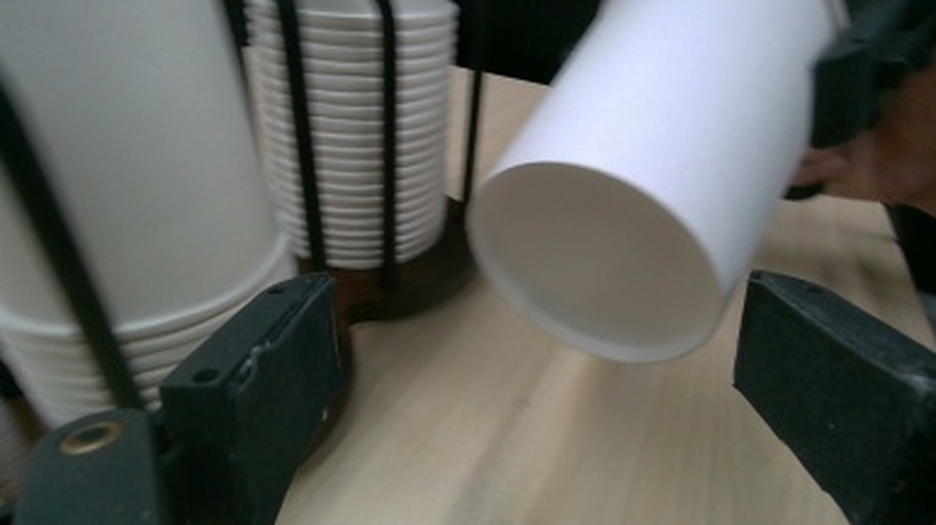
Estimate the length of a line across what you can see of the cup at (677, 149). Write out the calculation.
Actual span ≈ 5.1 cm
Edges: (555, 85), (775, 201)
Span in pixels = √((775 − 555)² + (201 − 85)²) = 249 px
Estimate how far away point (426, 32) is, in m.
0.18
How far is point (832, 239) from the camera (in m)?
0.30
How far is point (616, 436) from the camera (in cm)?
17.8
